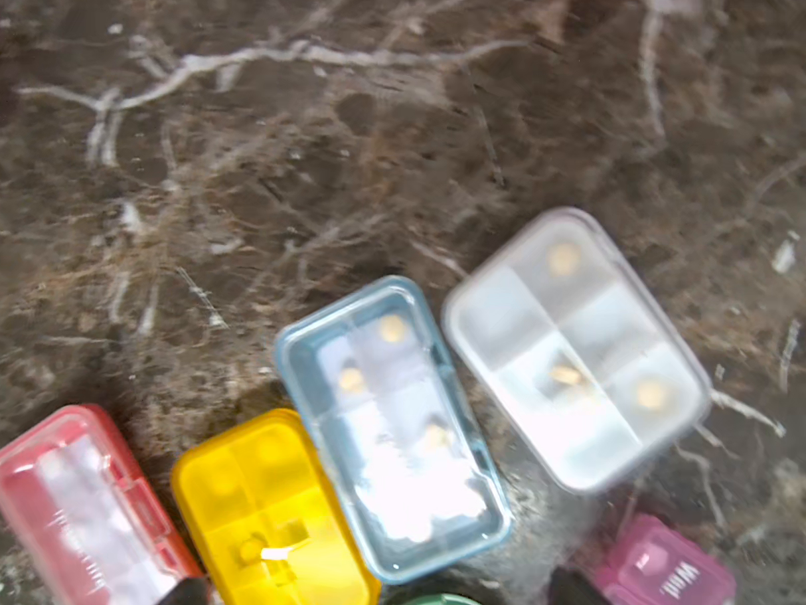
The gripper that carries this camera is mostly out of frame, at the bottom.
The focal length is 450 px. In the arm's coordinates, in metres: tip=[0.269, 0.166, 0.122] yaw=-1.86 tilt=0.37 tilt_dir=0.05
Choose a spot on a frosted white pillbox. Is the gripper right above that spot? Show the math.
Frosted white pillbox: at (558, 327)
Going straight down, the gripper lands at: (413, 446)
Gap right in the picture: about 0.056 m
Gap up in the picture: about 0.048 m
Picture right, in the arm's axes = (cos(yaw), sin(yaw)) = (cos(-1.86), sin(-1.86)) = (-0.285, -0.958)
Picture up, in the arm's axes = (-sin(yaw), cos(yaw)) = (0.958, -0.285)
Move = gap right * picture right + gap up * picture up = 0.056 * (-0.285, -0.958) + 0.048 * (0.958, -0.285) = (0.030, -0.067) m
Goal = tip + move = (0.269, 0.166) + (0.030, -0.067) = (0.299, 0.099) m
Length of the move = sqrt(0.030^2 + (-0.067)^2) = 0.073 m
Lined up (within 0.02 m)? 0.073 >= 0.02, so no
